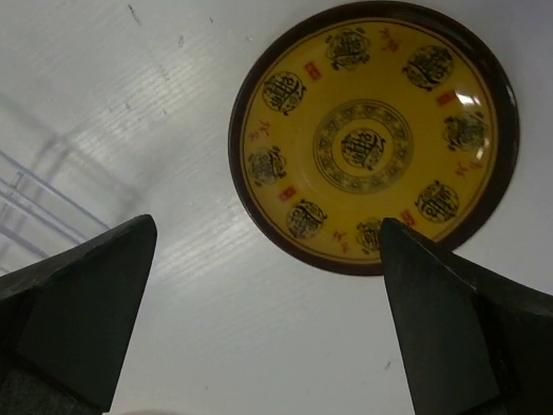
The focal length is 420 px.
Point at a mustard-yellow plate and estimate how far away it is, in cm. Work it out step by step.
Pixel: (376, 114)
Opposite edges: (236, 183), (509, 87)
Span in pixels = sqrt((509 - 236)^2 + (183 - 87)^2) = 289 px
Physical span: about 14.9 cm
Distance = focal length * physical span / span in pixels = 420 * 14.9 / 289 = 21.7 cm
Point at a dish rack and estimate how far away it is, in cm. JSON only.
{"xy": [1, 218], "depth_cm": 26.7}
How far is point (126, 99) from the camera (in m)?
0.233
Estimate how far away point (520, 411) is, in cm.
6.6
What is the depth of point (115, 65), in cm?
22.6
